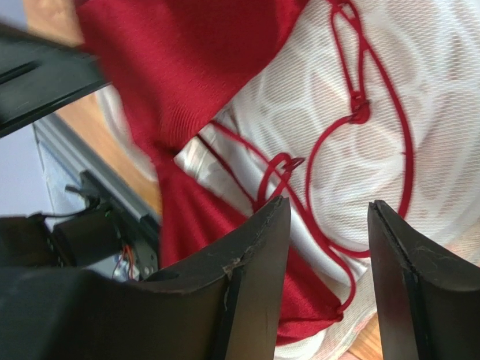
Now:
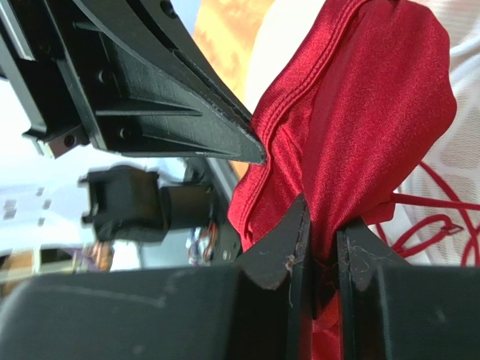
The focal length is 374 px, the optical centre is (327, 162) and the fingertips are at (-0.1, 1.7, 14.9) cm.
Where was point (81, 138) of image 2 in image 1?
out of view
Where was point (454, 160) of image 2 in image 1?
[282, 95]
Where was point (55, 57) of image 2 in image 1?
out of view
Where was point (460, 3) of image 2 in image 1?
out of view
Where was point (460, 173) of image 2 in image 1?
[292, 106]
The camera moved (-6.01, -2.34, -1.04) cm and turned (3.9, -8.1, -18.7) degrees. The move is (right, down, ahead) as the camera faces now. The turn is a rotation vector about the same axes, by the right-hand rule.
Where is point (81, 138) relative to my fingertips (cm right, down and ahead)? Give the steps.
In image 1: out of view, so can't triangulate
Estimated depth ≈ 18.0 cm
Right of the camera ≈ -12.0 cm
Down from the camera ≈ -1.2 cm
From the fingertips = (right, down, depth) − fingertips = (-12.0, -1.2, 18.0) − (-0.1, 1.7, 14.9) = (-11.9, -2.9, 3.1) cm
Between the fingers? no
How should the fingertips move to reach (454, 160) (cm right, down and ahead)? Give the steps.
In image 1: (282, 95)
Lens distortion: small
Corrected for the turn = (282, 95) rotated by (-3.9, 8.1, 18.7) degrees = (354, 119)
Shift in x = 354 − 454 = -100 px
Pixels from centre = 354 − 327 = 27 px
Depth = (focal length × move right − pixels from centre × move ahead) ÷ shift = (374 × (-6.01) − 27 × (-1.04)) ÷ (-100) = (-2247.74 − (-28.08)) ÷ (-100) = -2219.66 ÷ (-100) = 22.2 cm
Right of the camera = (x − centre x) × depth ÷ focal length = (454 − 327) × 22.2 ÷ 374 = 7.5 cm
Down from the camera = (y − centre y) × depth ÷ focal length = (160 − 162) × 22.2 ÷ 374 = -0.1 cm
From the fingertips = (right, down, depth) − fingertips = (7.5, -0.1, 22.2) − (-0.1, 1.7, 14.9) = (7.6, -1.8, 7.3) cm
Between the fingers? no
